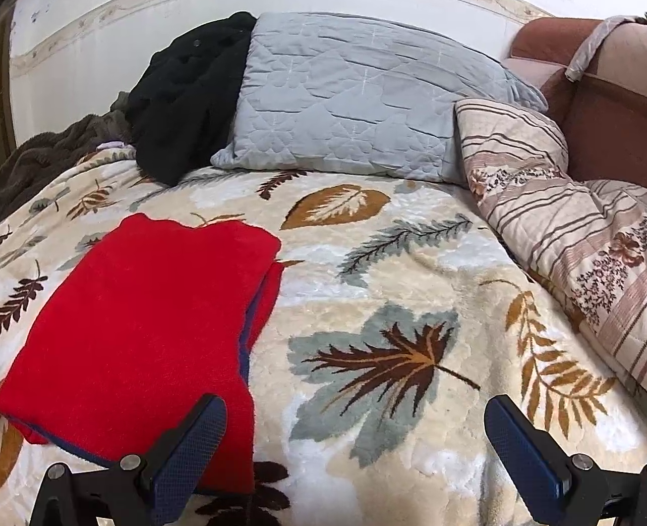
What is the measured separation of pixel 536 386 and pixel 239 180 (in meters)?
0.503

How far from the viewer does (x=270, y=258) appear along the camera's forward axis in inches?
10.26

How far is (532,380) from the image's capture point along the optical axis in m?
0.190

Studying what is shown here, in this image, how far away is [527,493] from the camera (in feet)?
0.183

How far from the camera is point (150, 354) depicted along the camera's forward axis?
6.32 inches

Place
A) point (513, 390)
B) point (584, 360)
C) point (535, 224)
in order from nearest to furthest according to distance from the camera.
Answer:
point (513, 390), point (584, 360), point (535, 224)

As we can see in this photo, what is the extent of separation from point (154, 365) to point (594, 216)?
0.494 metres

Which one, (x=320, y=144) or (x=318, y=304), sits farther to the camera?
(x=320, y=144)

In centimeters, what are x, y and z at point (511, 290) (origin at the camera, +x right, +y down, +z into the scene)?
(16.7, 2.0, 24.0)

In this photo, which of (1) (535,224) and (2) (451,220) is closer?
(1) (535,224)

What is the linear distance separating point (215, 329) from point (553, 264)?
34.7 cm

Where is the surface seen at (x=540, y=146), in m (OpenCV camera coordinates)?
(0.400, -0.240, 0.453)

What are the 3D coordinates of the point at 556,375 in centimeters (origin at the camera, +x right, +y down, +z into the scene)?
(19.5, 8.9, 19.3)

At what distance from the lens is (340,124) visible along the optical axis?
50.3 centimetres

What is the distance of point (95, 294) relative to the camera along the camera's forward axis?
193mm

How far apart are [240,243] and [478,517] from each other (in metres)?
0.275

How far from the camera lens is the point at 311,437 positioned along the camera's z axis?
168mm

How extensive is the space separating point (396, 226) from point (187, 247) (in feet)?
0.810

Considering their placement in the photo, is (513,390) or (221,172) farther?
(221,172)

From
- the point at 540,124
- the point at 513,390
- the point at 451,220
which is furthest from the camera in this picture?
the point at 540,124

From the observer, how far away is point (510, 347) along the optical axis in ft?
0.632

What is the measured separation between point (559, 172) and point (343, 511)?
1.930 ft

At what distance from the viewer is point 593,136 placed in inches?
17.52
